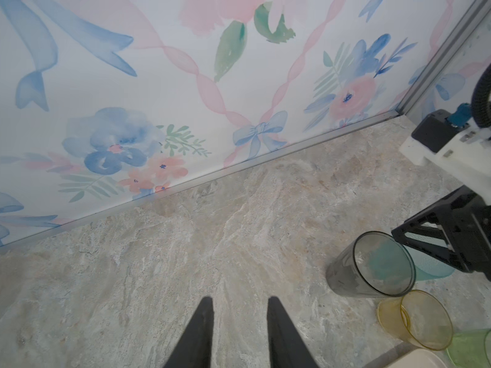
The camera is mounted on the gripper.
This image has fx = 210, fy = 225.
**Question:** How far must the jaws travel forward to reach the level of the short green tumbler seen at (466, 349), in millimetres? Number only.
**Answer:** 115

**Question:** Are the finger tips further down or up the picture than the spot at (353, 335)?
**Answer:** up

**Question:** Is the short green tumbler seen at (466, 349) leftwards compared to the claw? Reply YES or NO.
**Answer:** NO

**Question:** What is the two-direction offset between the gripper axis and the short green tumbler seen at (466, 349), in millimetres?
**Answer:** right: 346; down: 264

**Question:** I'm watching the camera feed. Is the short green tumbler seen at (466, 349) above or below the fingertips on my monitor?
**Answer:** below

